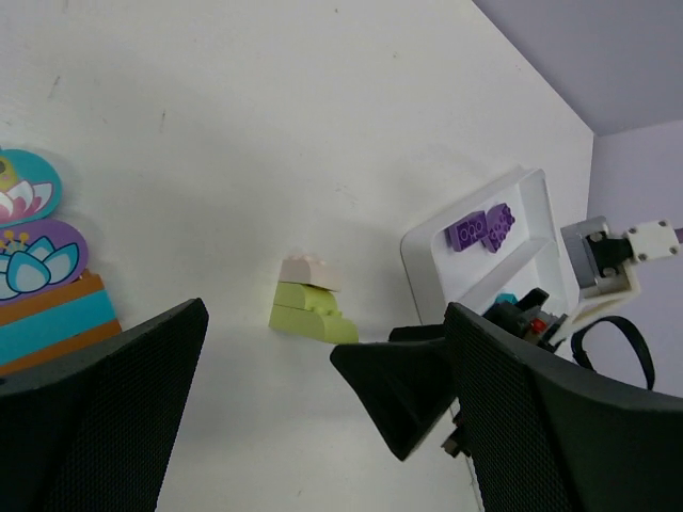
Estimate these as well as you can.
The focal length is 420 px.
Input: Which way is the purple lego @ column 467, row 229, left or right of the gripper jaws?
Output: Right.
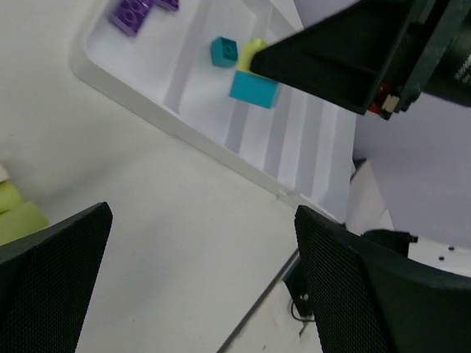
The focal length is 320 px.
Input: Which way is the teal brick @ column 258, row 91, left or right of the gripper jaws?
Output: Right.
